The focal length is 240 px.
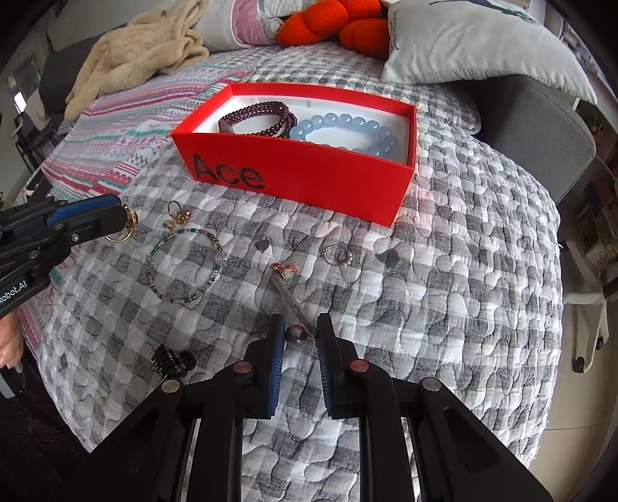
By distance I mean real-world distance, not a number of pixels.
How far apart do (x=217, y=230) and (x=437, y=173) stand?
0.21 m

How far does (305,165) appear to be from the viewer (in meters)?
0.14

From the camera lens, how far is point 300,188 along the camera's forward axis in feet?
0.54

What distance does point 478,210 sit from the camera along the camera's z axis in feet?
0.56

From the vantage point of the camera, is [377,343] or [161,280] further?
[161,280]

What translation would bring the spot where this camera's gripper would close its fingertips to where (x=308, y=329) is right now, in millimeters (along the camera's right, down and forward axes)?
(3, 4, 7)

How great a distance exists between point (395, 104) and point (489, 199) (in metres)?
0.13

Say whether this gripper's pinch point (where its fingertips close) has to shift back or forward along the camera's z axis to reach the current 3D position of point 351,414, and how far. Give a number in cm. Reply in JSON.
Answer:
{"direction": "back", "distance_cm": 6.3}

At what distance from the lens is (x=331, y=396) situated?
0.230ft

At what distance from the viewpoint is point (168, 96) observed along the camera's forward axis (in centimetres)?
43.1

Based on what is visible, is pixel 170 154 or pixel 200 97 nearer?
pixel 170 154

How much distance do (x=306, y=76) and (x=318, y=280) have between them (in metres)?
0.40

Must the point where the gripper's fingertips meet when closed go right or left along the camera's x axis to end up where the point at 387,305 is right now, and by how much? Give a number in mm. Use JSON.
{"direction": "right", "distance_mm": 52}

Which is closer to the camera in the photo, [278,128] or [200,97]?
[278,128]

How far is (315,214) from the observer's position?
0.17m

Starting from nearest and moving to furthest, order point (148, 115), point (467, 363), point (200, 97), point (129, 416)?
point (129, 416) < point (467, 363) < point (200, 97) < point (148, 115)

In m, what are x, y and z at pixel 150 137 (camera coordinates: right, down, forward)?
(-0.281, -0.229, 0.332)

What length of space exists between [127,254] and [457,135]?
38.9 centimetres

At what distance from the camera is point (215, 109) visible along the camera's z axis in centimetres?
18.4

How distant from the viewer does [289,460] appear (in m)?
0.10

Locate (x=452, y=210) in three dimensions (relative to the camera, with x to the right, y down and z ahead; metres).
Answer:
(0.131, -0.044, 0.173)

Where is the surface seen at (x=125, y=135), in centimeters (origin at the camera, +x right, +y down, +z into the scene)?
(-38.3, -27.2, 35.4)

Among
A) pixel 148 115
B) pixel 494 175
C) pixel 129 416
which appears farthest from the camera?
pixel 148 115

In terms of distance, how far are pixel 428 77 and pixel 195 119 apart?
37.8 cm

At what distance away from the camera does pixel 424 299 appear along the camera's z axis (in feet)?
0.46

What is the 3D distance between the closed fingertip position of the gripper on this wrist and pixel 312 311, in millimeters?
14

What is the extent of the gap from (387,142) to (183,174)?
0.19 meters
